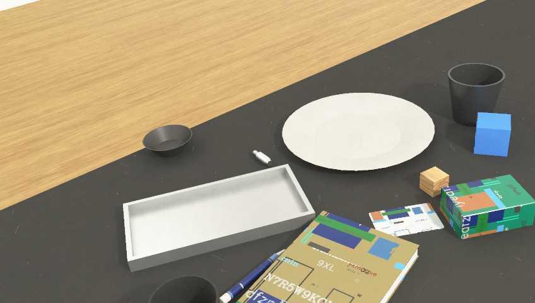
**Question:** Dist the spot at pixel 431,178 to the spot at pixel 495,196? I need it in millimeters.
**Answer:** around 91 mm

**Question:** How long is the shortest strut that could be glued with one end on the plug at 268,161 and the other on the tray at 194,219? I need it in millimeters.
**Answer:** around 29 mm

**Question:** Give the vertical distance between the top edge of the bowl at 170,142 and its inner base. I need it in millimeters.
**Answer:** around 20 mm

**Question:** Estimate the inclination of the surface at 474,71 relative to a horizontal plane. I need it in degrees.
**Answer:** around 80°

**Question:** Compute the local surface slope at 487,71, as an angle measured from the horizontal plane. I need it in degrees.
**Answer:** around 80°

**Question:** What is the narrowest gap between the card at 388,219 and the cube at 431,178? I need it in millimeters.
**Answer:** around 14 mm

